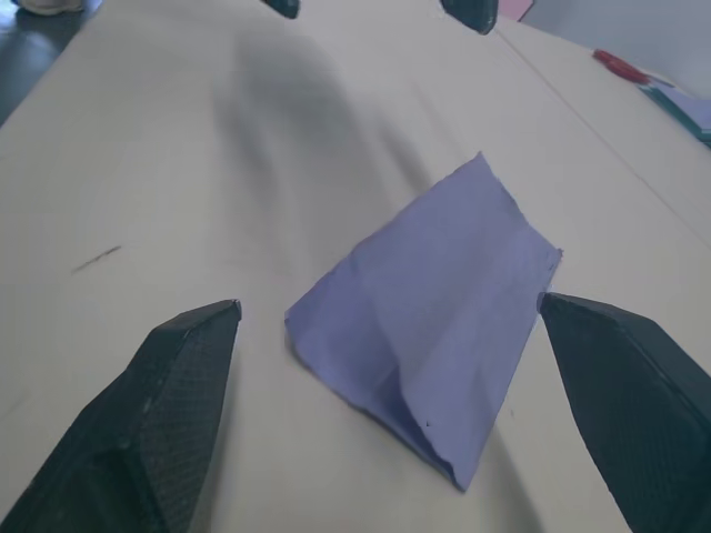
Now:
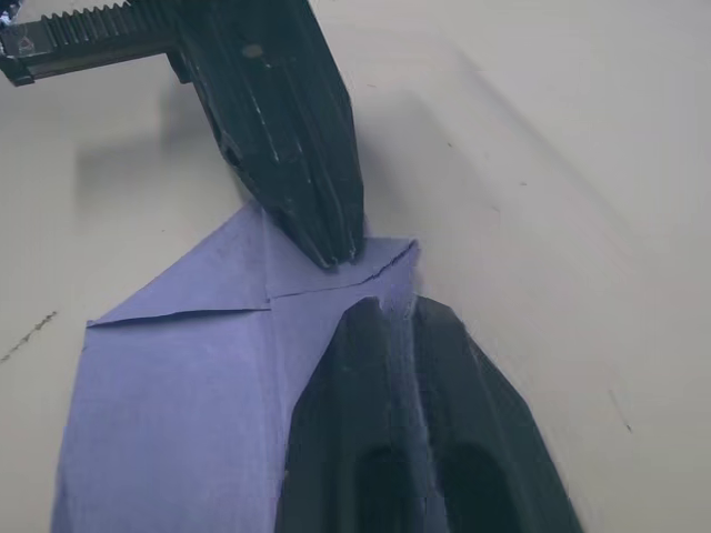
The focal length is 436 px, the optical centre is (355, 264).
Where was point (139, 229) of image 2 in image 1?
[187, 198]
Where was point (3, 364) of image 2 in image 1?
[72, 266]
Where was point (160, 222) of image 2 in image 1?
[204, 198]
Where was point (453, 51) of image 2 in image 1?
[445, 138]
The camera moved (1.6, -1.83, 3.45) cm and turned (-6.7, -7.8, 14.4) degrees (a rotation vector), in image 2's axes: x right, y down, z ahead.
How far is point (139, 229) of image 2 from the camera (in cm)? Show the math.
In image 1: (187, 198)
Lens distortion: small
Without the rotation = (187, 198) rotated by (6.7, 7.8, -14.4) degrees = (232, 185)
Disparity in x = 232 − 139 = 93 px
Pixels from centre = 232 − 355 = -123 px
Depth = (focal length × move right − pixels from centre × move ahead) ÷ disparity = (436 × 1.6 − (-123) × 3.45) ÷ 93 = (697.6 − (-424.35)) ÷ 93 = 1121.95 ÷ 93 = 12.1 cm
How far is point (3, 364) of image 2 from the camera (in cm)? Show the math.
In image 1: (72, 266)
Lens distortion: small
Without the rotation = (72, 266) rotated by (6.7, 7.8, -14.4) degrees = (152, 275)
Disparity in x = 152 − 3 = 149 px
Pixels from centre = 152 − 355 = -203 px
Depth = (focal length × move right − pixels from centre × move ahead) ÷ disparity = (436 × 1.6 − (-203) × 3.45) ÷ 149 = (697.6 − (-700.35)) ÷ 149 = 1397.95 ÷ 149 = 9.4 cm
